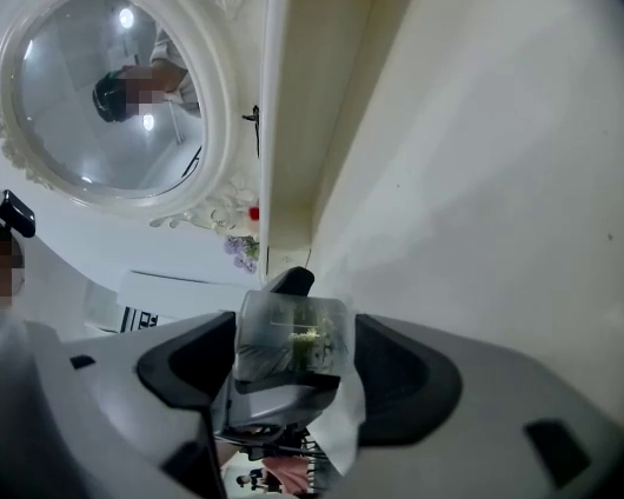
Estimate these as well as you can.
- Estimate the distance that separates the spot at <296, 258> and the spot at <370, 321>. Report lengths in metres. Reply in plain English.
- Around 0.248 m, point to point.
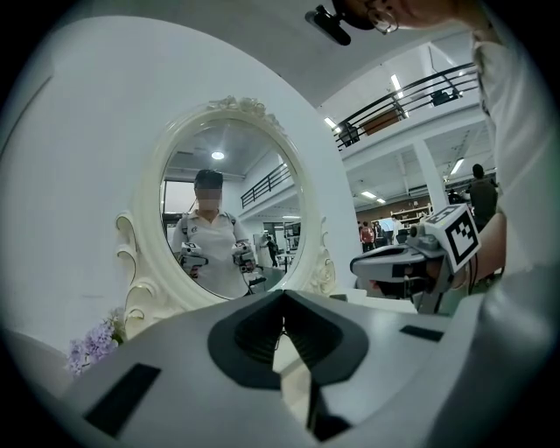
- Estimate the distance that separates the spot at <338, 280> and the spot at <189, 122>. Report lengths in metres. Reply in plain English.
- Around 0.756 m, point to point.
